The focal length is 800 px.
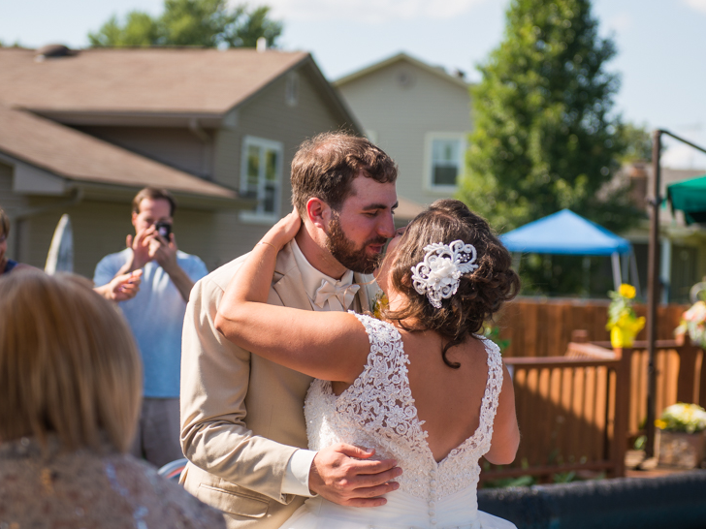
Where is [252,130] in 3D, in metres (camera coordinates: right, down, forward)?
(-2.21, -2.95, 17.66)

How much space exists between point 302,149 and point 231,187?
581 inches

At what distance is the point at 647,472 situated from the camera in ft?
25.1

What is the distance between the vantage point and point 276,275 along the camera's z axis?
2331 mm

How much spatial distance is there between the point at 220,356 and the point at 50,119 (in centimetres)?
1537

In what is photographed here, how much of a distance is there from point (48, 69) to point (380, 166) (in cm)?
1813

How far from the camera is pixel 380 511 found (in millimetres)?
2076

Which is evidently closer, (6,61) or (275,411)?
(275,411)

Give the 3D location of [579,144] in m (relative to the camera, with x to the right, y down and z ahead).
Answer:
(6.03, -3.18, 21.31)

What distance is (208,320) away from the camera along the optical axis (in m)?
2.18

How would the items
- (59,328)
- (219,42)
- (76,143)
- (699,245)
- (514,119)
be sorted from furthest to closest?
(219,42)
(699,245)
(514,119)
(76,143)
(59,328)

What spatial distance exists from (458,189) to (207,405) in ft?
72.4

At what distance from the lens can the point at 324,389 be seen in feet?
6.95

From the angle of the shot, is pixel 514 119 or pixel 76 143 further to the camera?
pixel 514 119

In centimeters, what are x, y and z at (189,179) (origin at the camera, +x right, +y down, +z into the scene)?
(-319, -165, 1565)

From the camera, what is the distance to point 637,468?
7.76m

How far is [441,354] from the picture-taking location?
2.05 metres

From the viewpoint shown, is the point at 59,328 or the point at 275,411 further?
the point at 275,411

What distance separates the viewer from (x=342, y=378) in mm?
2001

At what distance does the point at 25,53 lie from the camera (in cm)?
1993

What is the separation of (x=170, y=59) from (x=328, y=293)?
18.3 meters

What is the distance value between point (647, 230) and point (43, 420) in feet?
83.9

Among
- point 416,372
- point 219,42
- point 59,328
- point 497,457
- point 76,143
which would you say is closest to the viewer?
point 59,328
